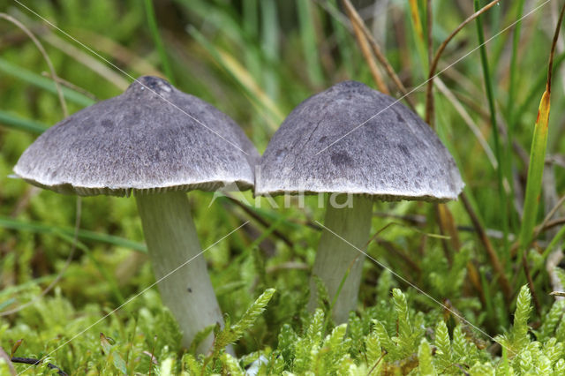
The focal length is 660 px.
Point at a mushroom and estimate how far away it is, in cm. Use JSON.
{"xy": [157, 176], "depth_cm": 12.7}
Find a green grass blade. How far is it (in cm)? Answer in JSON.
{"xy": [535, 173], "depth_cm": 14.3}
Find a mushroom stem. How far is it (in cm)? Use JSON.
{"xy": [175, 253], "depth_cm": 15.2}
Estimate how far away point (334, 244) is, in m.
0.15
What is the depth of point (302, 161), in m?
0.13
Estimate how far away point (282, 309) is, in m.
0.17
